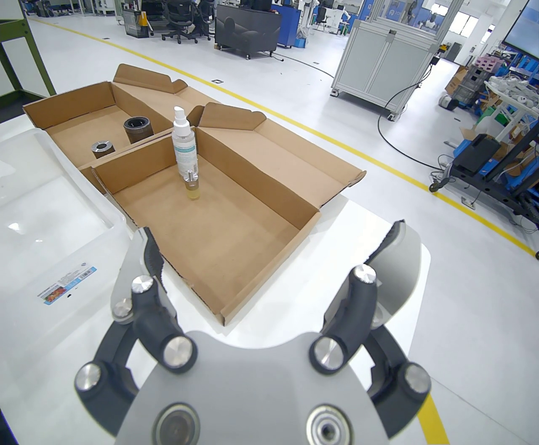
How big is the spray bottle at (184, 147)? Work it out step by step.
True span ≈ 13.6 cm
Opposite edges: (179, 107), (190, 188)
Span in pixels = √((190 - 179)² + (188 - 107)²) = 82 px
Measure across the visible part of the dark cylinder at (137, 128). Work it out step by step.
True span ≈ 5.1 cm
Opposite edges: (126, 133), (150, 123)
Span in pixels = √((150 - 126)² + (133 - 123)²) = 26 px
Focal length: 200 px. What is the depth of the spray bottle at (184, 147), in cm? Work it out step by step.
Depth = focal length · true span / span in pixels = 200 · 13.6 / 82 = 33.2 cm
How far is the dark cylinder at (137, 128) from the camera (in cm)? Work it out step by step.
Depth = focal length · true span / span in pixels = 200 · 5.1 / 26 = 39.2 cm
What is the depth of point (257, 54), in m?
3.606
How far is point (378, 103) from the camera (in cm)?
243.5
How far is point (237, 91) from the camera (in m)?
2.264
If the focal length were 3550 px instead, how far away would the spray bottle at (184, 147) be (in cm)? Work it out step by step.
Depth = focal length · true span / span in pixels = 3550 · 13.6 / 82 = 588.8 cm
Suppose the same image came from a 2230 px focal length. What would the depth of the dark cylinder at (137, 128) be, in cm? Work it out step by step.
Depth = focal length · true span / span in pixels = 2230 · 5.1 / 26 = 437.4 cm
